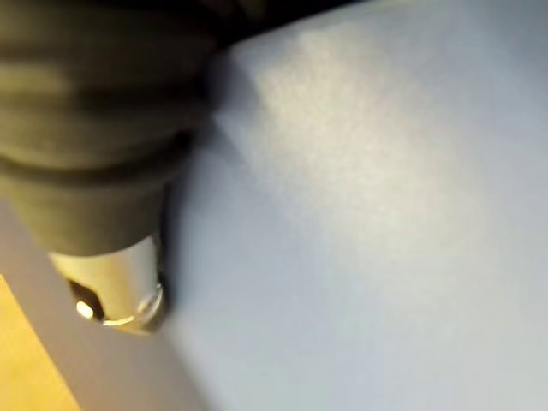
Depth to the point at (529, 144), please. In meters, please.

0.061 meters.

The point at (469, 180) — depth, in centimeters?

6.8 centimeters.

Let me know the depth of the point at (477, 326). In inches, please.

3.0 inches.

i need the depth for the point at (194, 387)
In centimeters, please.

11.5 centimeters.

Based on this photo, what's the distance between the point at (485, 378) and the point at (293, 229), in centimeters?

7.7 centimeters.

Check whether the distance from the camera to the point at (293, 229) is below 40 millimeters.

No.

